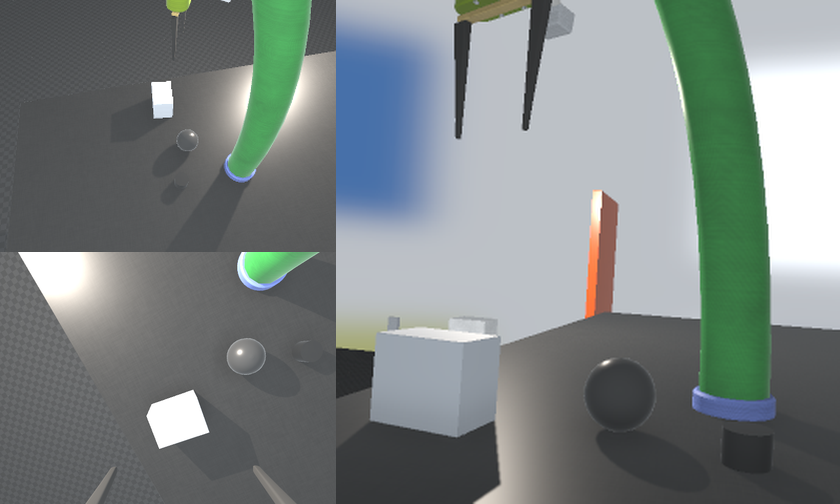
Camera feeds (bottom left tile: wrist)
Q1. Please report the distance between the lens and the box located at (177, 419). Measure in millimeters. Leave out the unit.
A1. 340

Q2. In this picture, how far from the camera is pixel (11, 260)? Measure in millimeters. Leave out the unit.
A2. 1161

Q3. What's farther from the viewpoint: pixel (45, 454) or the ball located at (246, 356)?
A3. pixel (45, 454)

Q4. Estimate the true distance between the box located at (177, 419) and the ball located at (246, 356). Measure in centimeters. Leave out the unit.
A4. 15.8

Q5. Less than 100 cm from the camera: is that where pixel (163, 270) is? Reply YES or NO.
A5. YES

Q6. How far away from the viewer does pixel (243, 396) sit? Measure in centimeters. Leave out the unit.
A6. 41.1

